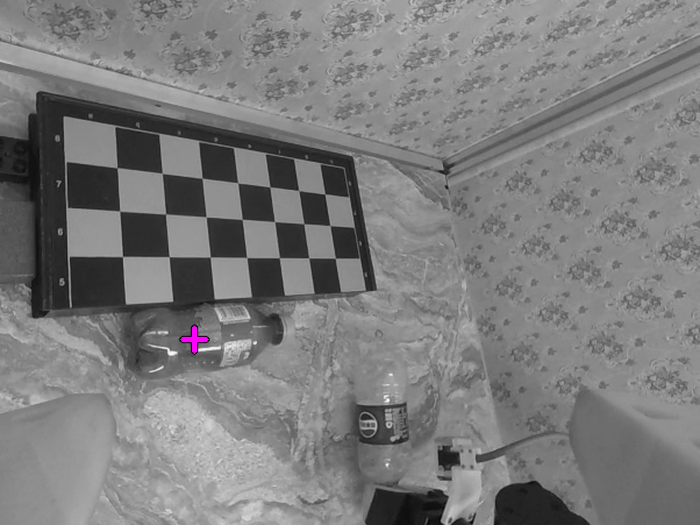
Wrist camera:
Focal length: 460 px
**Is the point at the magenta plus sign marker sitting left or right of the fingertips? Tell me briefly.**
From what I can see, left.

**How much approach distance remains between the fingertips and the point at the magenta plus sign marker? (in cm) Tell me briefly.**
Looks like 24.1 centimeters.

